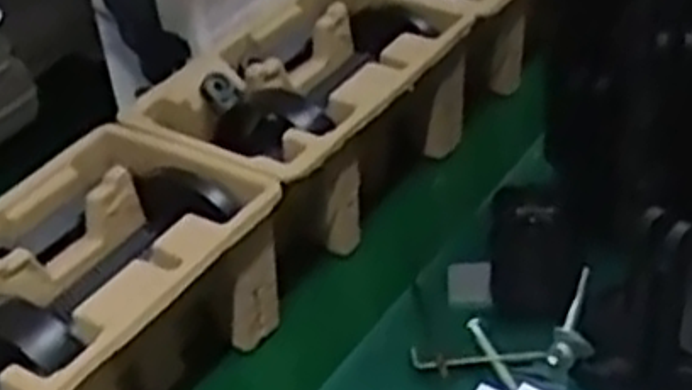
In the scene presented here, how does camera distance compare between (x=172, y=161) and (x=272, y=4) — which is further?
(x=272, y=4)

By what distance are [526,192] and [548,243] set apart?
0.04m

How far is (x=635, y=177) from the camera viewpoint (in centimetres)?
64.4

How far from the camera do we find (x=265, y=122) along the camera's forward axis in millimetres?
716

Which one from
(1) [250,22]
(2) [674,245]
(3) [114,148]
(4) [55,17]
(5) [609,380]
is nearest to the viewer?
(2) [674,245]

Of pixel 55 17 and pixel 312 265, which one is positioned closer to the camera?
pixel 312 265

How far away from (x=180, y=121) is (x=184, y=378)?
174 mm

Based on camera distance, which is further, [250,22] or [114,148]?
[250,22]

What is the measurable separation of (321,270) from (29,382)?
9.64 inches

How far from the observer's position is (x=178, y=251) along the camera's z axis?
23.86 inches

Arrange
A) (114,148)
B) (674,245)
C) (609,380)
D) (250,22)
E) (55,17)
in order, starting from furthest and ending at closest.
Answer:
1. (55,17)
2. (250,22)
3. (114,148)
4. (609,380)
5. (674,245)

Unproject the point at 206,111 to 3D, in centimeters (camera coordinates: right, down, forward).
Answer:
(-9.2, -5.5, 74.2)

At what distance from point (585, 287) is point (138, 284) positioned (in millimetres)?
280

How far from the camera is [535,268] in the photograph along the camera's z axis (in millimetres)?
733

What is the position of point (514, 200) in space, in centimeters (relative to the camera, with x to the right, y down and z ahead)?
(11.2, 0.4, 73.6)

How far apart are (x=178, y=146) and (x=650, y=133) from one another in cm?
27.7

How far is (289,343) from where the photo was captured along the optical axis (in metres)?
0.72

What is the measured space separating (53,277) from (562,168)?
0.31 meters

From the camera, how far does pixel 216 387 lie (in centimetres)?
68.0

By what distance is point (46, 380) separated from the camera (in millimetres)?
541

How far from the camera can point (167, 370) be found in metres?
0.65

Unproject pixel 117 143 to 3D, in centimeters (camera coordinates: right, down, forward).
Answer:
(-13.9, -3.1, 69.1)

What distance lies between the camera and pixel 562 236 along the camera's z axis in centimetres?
71.2
